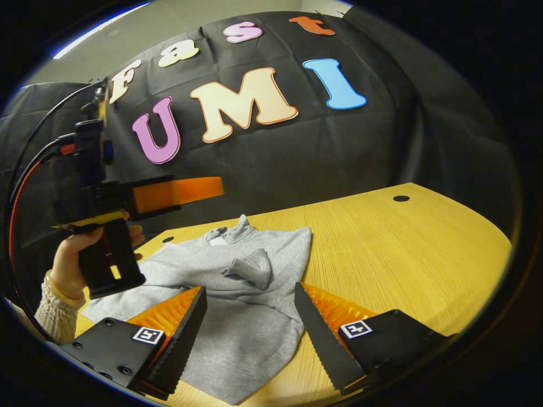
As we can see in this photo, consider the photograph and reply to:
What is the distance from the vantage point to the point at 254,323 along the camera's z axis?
192mm

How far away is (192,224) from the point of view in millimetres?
766

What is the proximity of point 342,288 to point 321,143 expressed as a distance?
0.552 metres

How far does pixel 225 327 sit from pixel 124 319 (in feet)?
0.763

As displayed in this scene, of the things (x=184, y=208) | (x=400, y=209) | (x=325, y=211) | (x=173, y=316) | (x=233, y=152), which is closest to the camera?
(x=173, y=316)

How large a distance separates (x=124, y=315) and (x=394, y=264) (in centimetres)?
51.6

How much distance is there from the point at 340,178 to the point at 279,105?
38.3 centimetres

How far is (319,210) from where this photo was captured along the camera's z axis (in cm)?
57.4

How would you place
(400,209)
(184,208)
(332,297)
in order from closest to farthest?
(332,297) < (400,209) < (184,208)

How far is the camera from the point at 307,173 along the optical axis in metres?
0.653

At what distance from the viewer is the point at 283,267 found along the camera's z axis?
30.5 cm

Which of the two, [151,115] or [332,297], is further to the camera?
[151,115]

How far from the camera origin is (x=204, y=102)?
578 millimetres

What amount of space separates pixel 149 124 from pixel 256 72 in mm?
547

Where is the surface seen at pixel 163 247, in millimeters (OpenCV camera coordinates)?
(-368, 172, 525)

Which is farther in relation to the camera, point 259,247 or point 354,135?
point 354,135

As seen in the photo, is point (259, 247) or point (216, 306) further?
point (259, 247)

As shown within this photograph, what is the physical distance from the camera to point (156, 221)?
2.577 feet

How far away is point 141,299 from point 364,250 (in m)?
0.465

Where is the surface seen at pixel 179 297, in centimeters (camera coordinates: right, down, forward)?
(-6.9, 8.4, 11.0)

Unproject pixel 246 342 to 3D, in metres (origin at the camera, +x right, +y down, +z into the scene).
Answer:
(-0.023, 0.192, 0.155)

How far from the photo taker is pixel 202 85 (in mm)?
553

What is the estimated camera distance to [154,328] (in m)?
0.062
